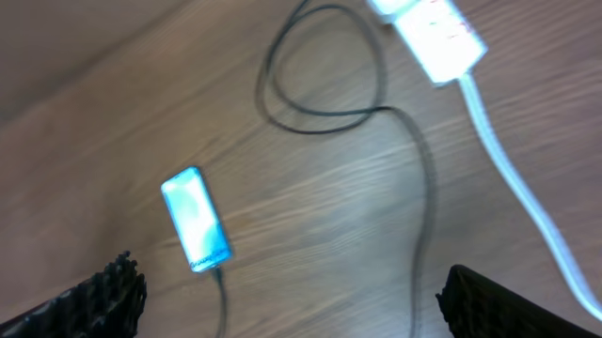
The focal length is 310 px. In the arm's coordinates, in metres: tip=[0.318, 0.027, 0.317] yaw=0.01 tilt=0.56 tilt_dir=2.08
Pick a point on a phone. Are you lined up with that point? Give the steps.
Phone: pixel (184, 191)
Spot straight below the gripper: (370, 208)
Gap right in the image ≈ -0.292 m
Gap up in the image ≈ 0.021 m
Image right, in the arm's axes = (cos(yaw), sin(yaw)) = (cos(0.01), sin(0.01)) = (1.000, 0.010)
Image up, in the arm's axes = (-sin(yaw), cos(yaw)) = (-0.010, 1.000)
Move = gap right * image right + gap up * image up = -0.292 * (1.000, 0.010) + 0.021 * (-0.010, 1.000) = (-0.292, 0.018) m
New position = tip + move = (0.318, 0.027) + (-0.292, 0.018) = (0.026, 0.045) m
Length of the move = sqrt((-0.292)^2 + 0.018^2) = 0.293 m
Lined up (within 0.02 m)? 0.293 >= 0.02, so no
